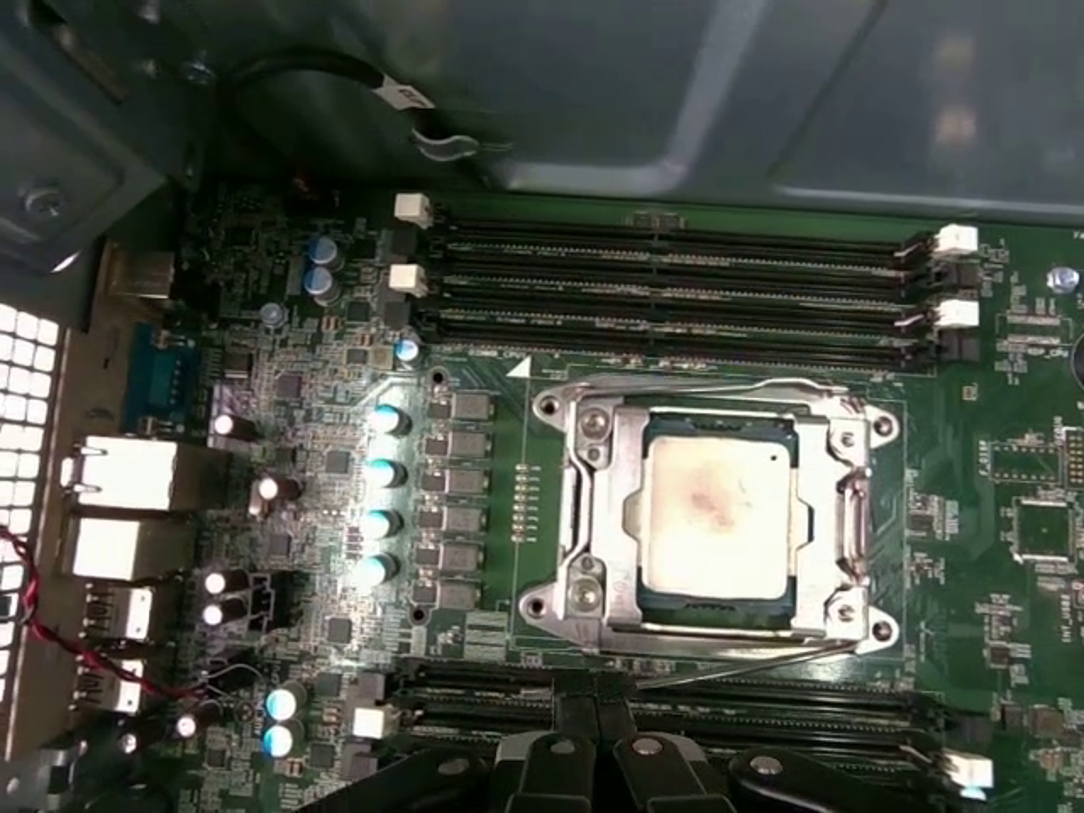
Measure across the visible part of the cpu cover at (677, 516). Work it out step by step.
Real size ≈ 8.4 cm
Opposite edges: (559, 515), (869, 520)
Apparent size = √((869 - 559)² + (520 - 515)²) = 310 px
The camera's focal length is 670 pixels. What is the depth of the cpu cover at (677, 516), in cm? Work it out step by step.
Distance from the camera = focal length × real size / apparent size = 670 × 8.4 / 310 = 18.2 cm
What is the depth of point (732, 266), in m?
0.192
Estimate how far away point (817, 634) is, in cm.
17.6
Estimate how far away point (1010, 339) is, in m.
0.191
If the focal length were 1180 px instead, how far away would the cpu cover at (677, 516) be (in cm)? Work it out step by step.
Distance from the camera = focal length × real size / apparent size = 1180 × 8.4 / 310 = 32.0 cm
